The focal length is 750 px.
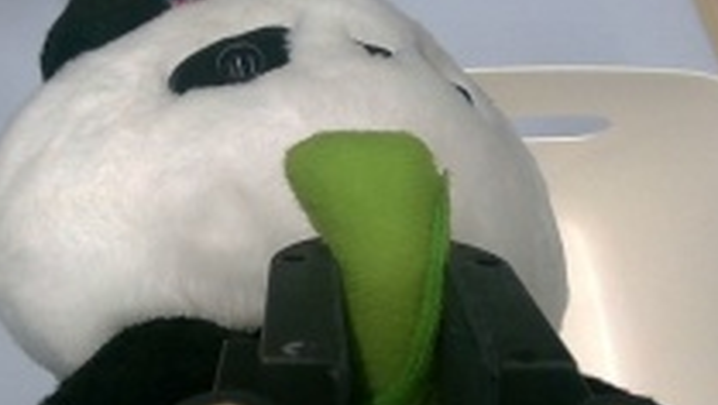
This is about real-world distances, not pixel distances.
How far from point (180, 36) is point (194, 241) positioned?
0.065 m

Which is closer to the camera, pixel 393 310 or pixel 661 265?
pixel 393 310

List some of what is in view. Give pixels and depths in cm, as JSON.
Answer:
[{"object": "green fabric leaf", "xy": [379, 283], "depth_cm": 9.7}]

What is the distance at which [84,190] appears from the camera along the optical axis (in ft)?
0.418

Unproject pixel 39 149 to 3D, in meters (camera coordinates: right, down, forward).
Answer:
(-0.061, -0.010, 0.140)

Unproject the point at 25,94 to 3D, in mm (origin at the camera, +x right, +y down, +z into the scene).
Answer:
(-193, -63, 423)

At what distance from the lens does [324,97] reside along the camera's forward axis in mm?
130

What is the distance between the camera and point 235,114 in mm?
128

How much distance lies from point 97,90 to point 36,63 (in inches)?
12.61

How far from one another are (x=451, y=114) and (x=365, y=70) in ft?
0.060

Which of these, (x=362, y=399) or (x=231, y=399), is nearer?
(x=231, y=399)

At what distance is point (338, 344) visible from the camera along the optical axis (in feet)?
0.252

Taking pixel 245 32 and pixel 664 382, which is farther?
pixel 664 382

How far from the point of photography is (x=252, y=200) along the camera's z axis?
0.382 feet

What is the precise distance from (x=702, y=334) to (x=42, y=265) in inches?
13.52

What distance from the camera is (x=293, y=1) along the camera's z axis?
173mm

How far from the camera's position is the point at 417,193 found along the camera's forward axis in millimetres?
108

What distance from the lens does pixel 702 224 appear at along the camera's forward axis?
1.244 feet
